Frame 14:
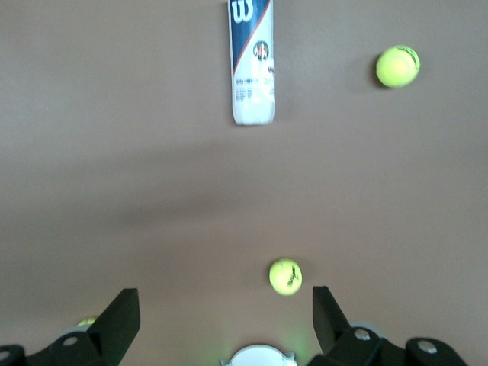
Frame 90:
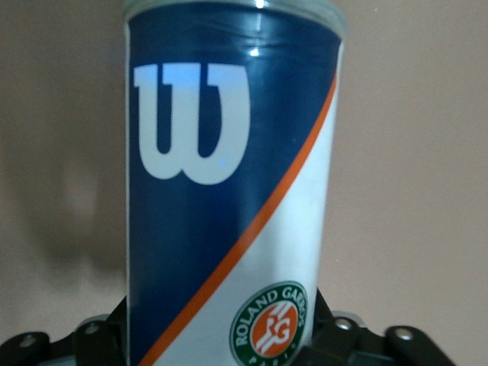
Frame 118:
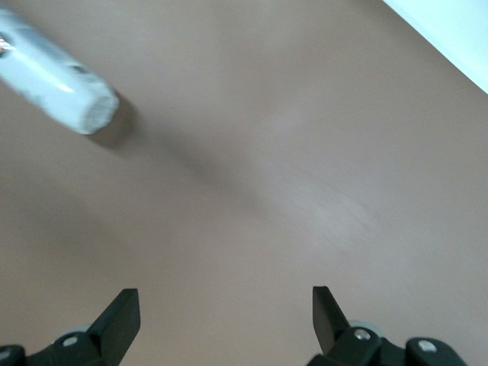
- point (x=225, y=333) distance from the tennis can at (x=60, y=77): 37.5 cm
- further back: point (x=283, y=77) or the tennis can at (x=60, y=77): point (x=283, y=77)
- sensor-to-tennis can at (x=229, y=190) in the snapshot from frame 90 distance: 8.2 cm
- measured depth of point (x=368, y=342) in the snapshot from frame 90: 10.5 cm
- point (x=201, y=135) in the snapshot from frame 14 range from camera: 56.6 cm
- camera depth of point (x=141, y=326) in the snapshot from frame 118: 41.2 cm
